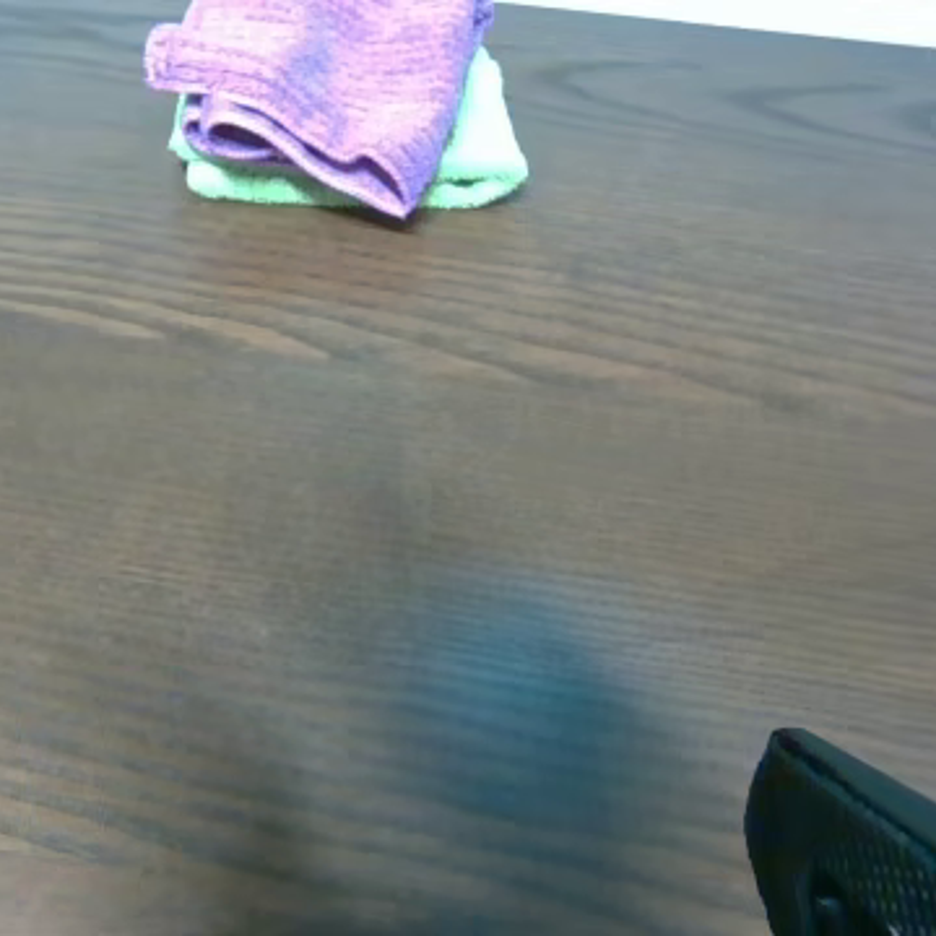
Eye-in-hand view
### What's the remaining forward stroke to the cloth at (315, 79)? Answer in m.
About 0.314 meters.

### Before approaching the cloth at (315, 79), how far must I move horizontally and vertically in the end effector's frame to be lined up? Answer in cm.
The gripper should go 1.6 centimeters to the left and 6.4 centimeters up.

